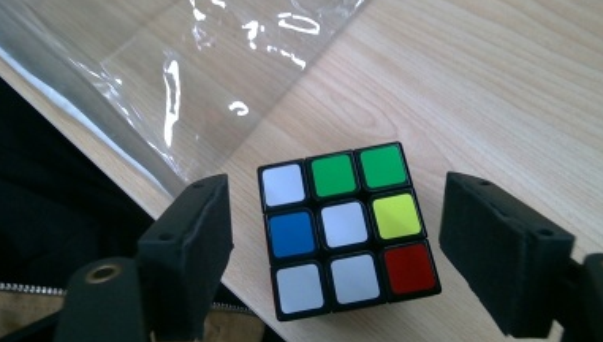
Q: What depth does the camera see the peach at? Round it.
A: I don't see any peach in this image.
